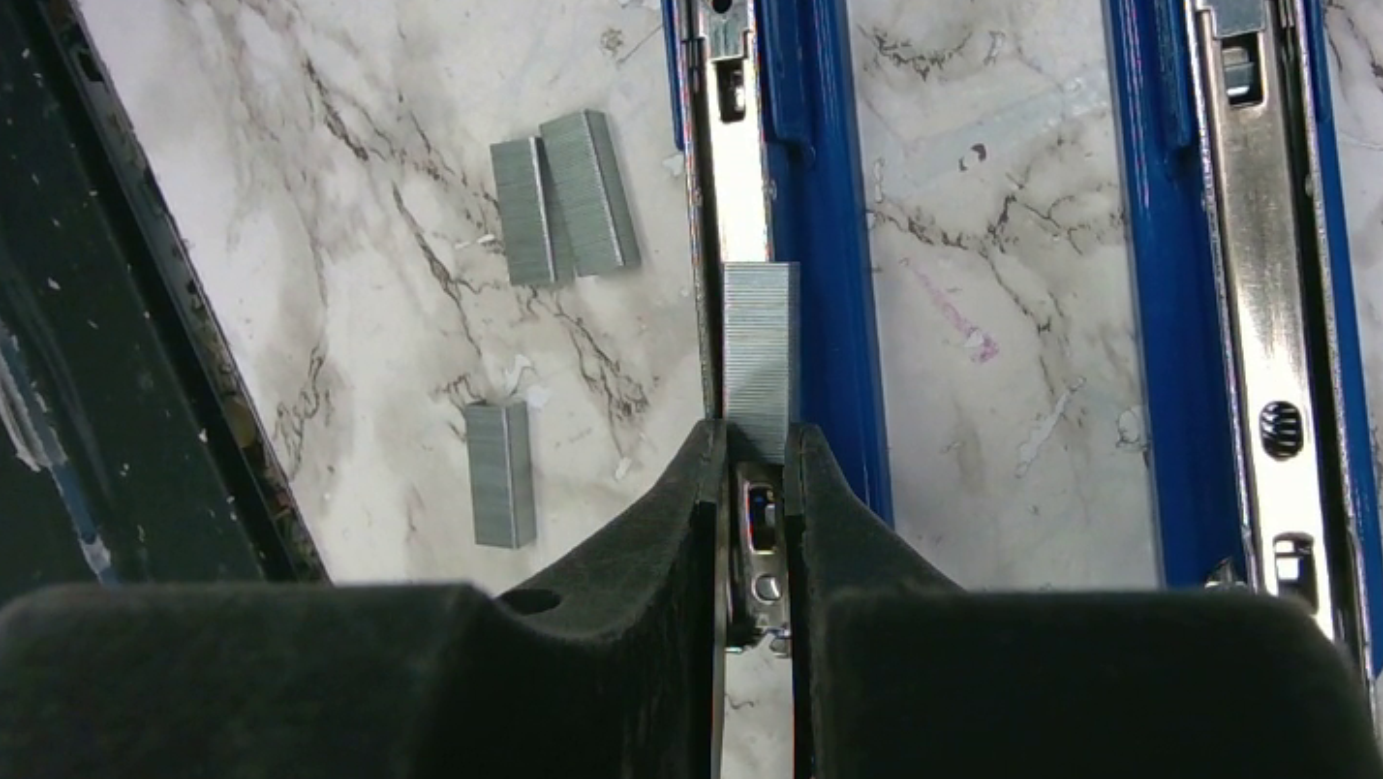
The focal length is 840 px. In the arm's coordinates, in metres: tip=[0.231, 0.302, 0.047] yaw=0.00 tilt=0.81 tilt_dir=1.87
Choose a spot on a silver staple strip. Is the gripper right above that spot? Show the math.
Silver staple strip: at (760, 283)
Where the gripper would land: (820, 402)
Error right in the image ≈ 0.000 m
Error up in the image ≈ 0.028 m
Image right, in the arm's axes = (cos(yaw), sin(yaw)) = (cos(0.00), sin(0.00)) = (1.000, 0.000)
Image up, in the arm's axes = (-sin(yaw), cos(yaw)) = (0.000, 1.000)
Move = error right · image right + error up · image up = 0.000 · (1.000, 0.000) + 0.028 · (0.000, 1.000) = (0.000, 0.028) m
Target = tip + move = (0.231, 0.302) + (0.000, 0.028) = (0.231, 0.330) m
Length of the move = √(0.000² + 0.028²) = 0.028 m
Lined up (within 0.02 m)? 0.028 ≥ 0.02, so no
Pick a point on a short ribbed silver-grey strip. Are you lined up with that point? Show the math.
Short ribbed silver-grey strip: at (583, 167)
Where the gripper would land: (820, 402)
Error right in the image ≈ -0.052 m
Error up in the image ≈ 0.051 m
Image right, in the arm's axes = (cos(yaw), sin(yaw)) = (cos(0.00), sin(0.00)) = (1.000, 0.000)
Image up, in the arm's axes = (-sin(yaw), cos(yaw)) = (0.000, 1.000)
Move = error right · image right + error up · image up = -0.052 · (1.000, 0.000) + 0.051 · (0.000, 1.000) = (-0.052, 0.051) m
Target = tip + move = (0.231, 0.302) + (-0.052, 0.051) = (0.179, 0.353) m
Length of the move = √((-0.052)² + 0.051²) = 0.073 m
Lined up (within 0.02 m)? 0.073 ≥ 0.02, so no
